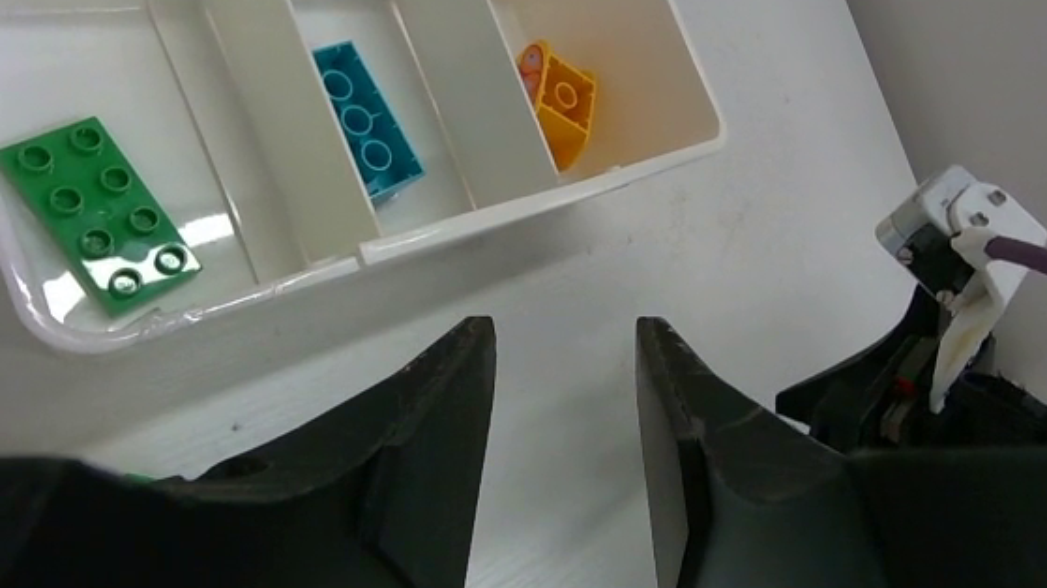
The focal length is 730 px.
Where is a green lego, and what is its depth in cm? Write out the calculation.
Position in the image: (126, 251)
Edge pixels: (43, 134), (157, 294)
Apparent size = sqrt((157 - 43)**2 + (294 - 134)**2) = 196 px
Actual size ~ 6.3 cm
Distance = focal length * actual size / apparent size = 730 * 6.3 / 196 = 23.5 cm
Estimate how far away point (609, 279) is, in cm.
40.2
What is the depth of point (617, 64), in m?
0.372
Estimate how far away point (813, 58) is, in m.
0.633
